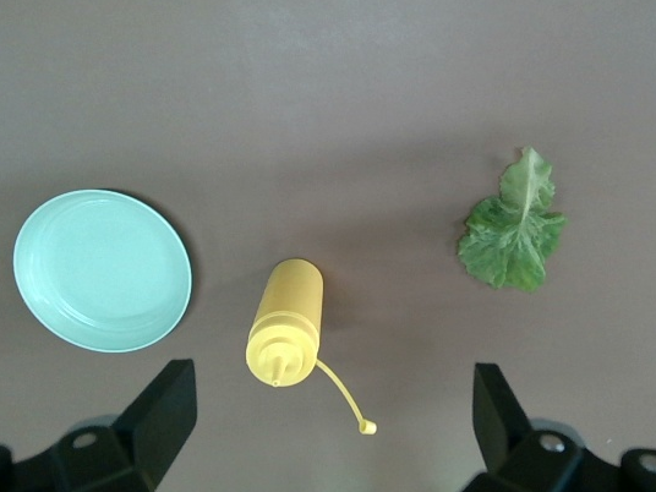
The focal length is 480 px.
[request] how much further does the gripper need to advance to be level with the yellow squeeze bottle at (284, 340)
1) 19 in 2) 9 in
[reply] 2
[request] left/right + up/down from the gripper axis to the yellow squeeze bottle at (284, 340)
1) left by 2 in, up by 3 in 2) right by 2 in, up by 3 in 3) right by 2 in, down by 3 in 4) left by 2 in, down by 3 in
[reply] 4
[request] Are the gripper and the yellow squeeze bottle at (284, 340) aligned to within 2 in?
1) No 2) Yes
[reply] 1
